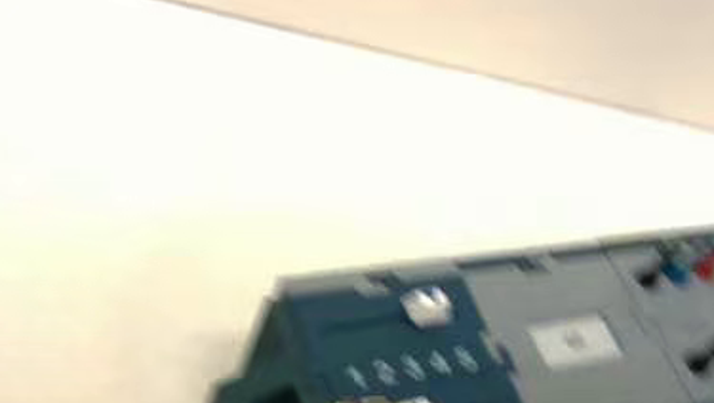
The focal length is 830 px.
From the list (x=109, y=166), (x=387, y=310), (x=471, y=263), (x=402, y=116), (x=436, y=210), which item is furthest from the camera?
(x=402, y=116)

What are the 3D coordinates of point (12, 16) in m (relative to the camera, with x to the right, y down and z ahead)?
(-0.246, -0.132, 0.589)

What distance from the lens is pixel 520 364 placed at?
41.6 centimetres

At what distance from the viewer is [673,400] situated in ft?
1.414

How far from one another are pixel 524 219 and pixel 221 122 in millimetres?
227

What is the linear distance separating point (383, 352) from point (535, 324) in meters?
0.092

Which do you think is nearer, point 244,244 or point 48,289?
point 48,289

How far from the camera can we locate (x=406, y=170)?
0.605 m

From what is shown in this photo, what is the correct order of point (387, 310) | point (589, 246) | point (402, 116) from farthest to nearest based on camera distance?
1. point (402, 116)
2. point (589, 246)
3. point (387, 310)

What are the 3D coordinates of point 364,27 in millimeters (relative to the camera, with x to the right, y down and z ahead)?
(5, -134, 665)

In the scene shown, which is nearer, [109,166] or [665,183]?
[109,166]

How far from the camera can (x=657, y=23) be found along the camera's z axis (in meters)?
0.666

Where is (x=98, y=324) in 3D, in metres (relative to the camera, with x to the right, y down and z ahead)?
(-0.146, 0.069, 0.453)

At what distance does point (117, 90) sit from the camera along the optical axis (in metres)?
0.572

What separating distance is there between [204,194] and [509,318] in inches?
8.52

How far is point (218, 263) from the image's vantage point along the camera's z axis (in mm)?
504

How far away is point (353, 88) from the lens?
0.646 m

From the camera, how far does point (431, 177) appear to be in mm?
607

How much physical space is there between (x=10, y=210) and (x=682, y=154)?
53.5 cm

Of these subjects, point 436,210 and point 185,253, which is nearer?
point 185,253

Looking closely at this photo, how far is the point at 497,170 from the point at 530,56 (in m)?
0.111

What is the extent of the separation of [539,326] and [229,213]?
21.0 centimetres

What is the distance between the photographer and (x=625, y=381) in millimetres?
429
